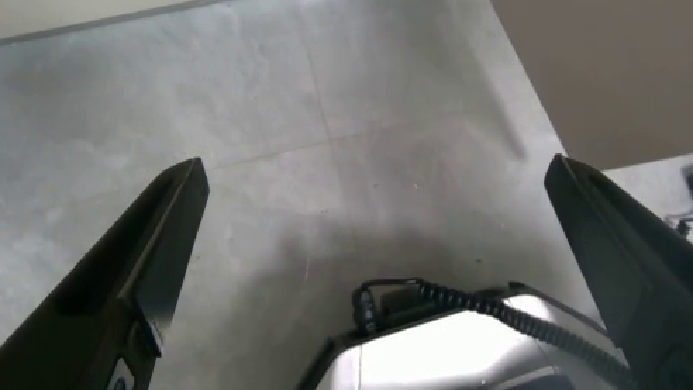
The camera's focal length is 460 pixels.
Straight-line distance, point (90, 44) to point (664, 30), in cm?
Approx. 76.4 cm

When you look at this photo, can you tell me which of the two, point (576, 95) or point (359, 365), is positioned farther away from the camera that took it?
Point (576, 95)

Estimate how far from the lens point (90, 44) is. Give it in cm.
Approx. 71.3 cm

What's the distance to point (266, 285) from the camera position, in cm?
Approx. 72.7 cm

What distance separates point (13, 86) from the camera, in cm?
Approx. 69.1 cm

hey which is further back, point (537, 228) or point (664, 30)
Point (537, 228)

